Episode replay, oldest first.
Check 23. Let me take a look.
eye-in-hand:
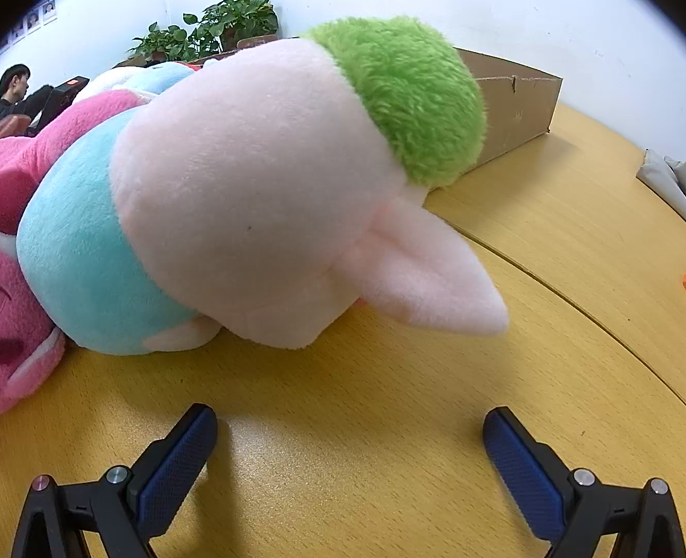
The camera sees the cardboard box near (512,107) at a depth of 9 inches.
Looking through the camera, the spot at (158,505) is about 2 inches away.
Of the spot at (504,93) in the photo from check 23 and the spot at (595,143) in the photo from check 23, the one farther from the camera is the spot at (595,143) in the photo from check 23.
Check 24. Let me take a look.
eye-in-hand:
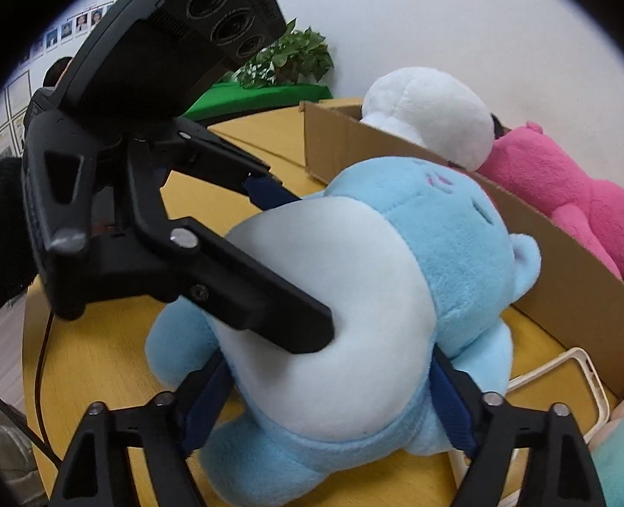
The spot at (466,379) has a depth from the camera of 3 inches.
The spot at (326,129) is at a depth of 10 inches.
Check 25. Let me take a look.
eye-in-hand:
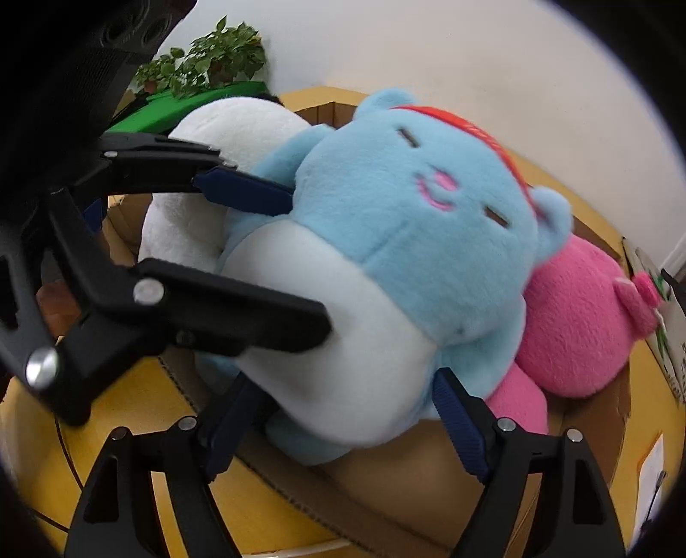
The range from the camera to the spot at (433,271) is 3 inches.
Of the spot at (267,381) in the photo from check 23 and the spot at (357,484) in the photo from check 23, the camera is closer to the spot at (357,484) in the photo from check 23.
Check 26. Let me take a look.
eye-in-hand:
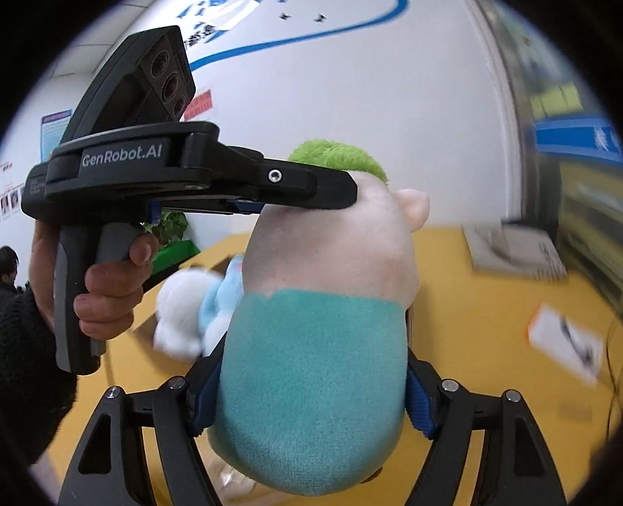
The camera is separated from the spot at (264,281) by 4 inches.
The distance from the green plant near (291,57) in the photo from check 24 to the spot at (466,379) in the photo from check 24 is 51 inches.
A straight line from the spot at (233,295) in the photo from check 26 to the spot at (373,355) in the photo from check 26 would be 10 inches long.
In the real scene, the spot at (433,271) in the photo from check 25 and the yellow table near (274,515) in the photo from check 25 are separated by 7 inches, point to point.
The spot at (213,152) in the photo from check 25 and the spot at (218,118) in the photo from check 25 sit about 2 inches from each other.
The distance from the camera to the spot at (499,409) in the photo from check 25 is 5 inches.
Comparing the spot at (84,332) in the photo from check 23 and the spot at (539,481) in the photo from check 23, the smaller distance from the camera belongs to the spot at (539,481) in the photo from check 23.
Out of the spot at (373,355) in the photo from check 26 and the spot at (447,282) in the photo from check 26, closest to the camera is the spot at (373,355) in the photo from check 26.
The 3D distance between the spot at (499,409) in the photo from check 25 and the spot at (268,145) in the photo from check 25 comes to 9 inches.
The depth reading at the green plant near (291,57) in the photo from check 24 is 38 inches.
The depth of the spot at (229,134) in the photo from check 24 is 19 inches.
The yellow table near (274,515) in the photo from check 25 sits 5 inches from the camera.
